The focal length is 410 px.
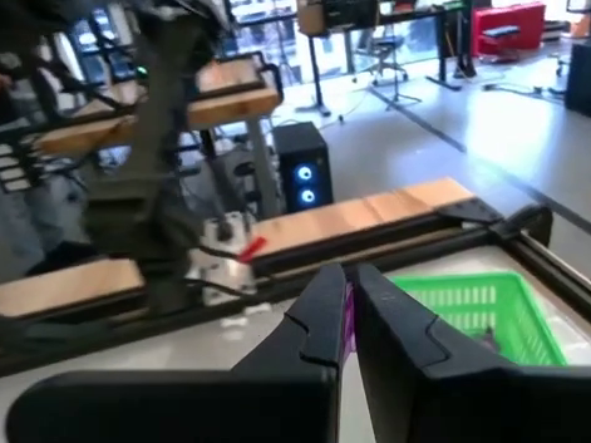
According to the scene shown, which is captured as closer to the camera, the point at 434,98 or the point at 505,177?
the point at 505,177

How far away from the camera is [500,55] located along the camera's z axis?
159.18 inches

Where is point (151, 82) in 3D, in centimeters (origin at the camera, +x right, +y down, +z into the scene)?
(-15.1, -14.6, 43.4)

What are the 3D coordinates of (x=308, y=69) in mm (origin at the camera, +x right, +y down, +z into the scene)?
(131, -1537, 4105)

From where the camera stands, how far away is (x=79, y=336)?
41.4cm

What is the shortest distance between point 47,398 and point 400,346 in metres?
0.049

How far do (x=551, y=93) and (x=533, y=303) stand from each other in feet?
12.399

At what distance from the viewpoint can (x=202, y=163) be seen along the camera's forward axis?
2.881m

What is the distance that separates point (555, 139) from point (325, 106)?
7.086ft

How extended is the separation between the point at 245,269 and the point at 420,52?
4.323m

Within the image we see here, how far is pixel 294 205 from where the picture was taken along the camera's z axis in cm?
197.4

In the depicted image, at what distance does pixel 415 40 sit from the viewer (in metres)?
4.094

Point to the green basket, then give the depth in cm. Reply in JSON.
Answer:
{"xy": [484, 314], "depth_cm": 33.6}

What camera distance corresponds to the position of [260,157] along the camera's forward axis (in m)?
1.481

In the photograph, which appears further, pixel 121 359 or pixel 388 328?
pixel 121 359

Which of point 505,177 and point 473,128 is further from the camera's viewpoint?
point 473,128

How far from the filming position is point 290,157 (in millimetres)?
1857

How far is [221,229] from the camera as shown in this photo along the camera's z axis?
0.531 metres
